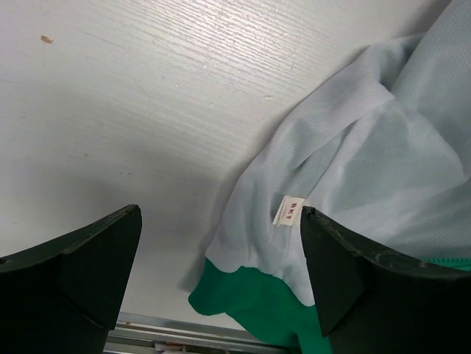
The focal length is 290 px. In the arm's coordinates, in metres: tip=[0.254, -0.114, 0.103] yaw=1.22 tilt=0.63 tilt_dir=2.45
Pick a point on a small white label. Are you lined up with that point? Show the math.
Small white label: at (288, 210)
Going straight down, the gripper lands at: (198, 168)
Error right in the picture ≈ 0.070 m
Error up in the picture ≈ -0.034 m
Picture right, in the arm's axes = (cos(yaw), sin(yaw)) = (cos(1.22), sin(1.22)) = (0.344, 0.939)
Picture up, in the arm's axes = (-sin(yaw), cos(yaw)) = (-0.939, 0.344)
Move = error right × picture right + error up × picture up = 0.070 × (0.344, 0.939) + (-0.034) × (-0.939, 0.344) = (0.056, 0.054) m
Goal = tip + move = (0.254, -0.114) + (0.056, 0.054) = (0.310, -0.060) m
Distance to move = √(0.056² + 0.054²) = 0.078 m
Lined up (within 0.02 m)? 0.078 ≥ 0.02, so no
